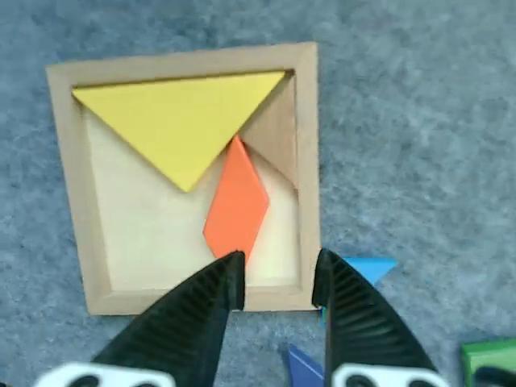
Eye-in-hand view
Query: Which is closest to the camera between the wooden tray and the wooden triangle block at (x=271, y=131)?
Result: the wooden triangle block
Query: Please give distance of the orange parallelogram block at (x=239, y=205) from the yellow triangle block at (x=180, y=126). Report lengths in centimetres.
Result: about 4.4 centimetres
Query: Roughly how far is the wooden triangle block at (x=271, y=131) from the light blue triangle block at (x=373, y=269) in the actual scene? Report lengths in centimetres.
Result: about 7.9 centimetres
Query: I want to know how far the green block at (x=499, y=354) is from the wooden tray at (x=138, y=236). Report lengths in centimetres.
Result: about 18.2 centimetres
